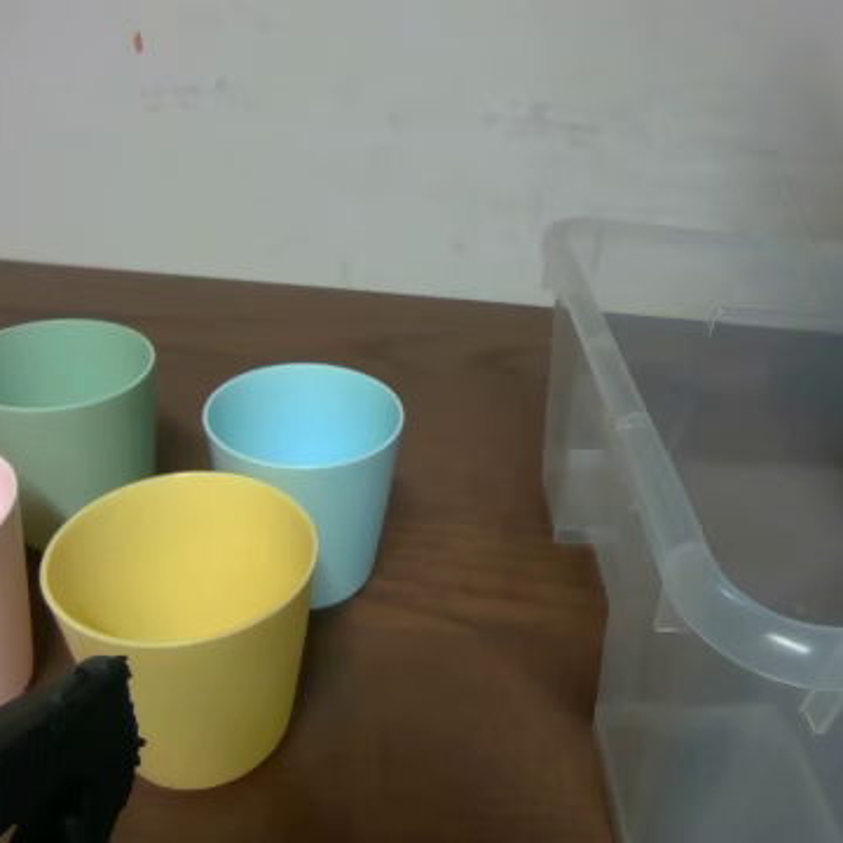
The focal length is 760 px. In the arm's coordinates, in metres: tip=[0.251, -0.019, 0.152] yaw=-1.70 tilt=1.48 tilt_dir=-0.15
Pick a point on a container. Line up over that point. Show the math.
Container: pixel (689, 574)
Spot straight below the gripper: below the picture
Offset right in the picture ≈ 0.052 m
Offset up in the picture ≈ 0.063 m
Picture right, in the arm's axes = (cos(yaw), sin(yaw)) = (cos(-1.70), sin(-1.70)) = (-0.129, -0.992)
Picture up, in the arm's axes = (-sin(yaw), cos(yaw)) = (0.992, -0.129)
Move = offset right * picture right + offset up * picture up = 0.052 * (-0.129, -0.992) + 0.063 * (0.992, -0.129) = (0.056, -0.060) m
Target = tip + move = (0.251, -0.019) + (0.056, -0.060) = (0.307, -0.079) m
Length of the move = sqrt(0.056^2 + (-0.060)^2) = 0.082 m
Lined up before moving (within 0.02 m)? 0.082 >= 0.02, so no
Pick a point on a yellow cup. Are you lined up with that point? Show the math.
Yellow cup: pixel (186, 612)
Spot straight below the gripper: below the picture
Offset right in the picture ≈ -0.089 m
Offset up in the picture ≈ 0.136 m
Picture right, in the arm's axes = (cos(yaw), sin(yaw)) = (cos(-1.70), sin(-1.70)) = (-0.129, -0.992)
Picture up, in the arm's axes = (-sin(yaw), cos(yaw)) = (0.992, -0.129)
Move = offset right * picture right + offset up * picture up = -0.089 * (-0.129, -0.992) + 0.136 * (0.992, -0.129) = (0.146, 0.071) m
Target = tip + move = (0.251, -0.019) + (0.146, 0.071) = (0.397, 0.052) m
Length of the move = sqrt(0.146^2 + 0.071^2) = 0.162 m
Lined up (within 0.02 m)? 0.162 >= 0.02, so no
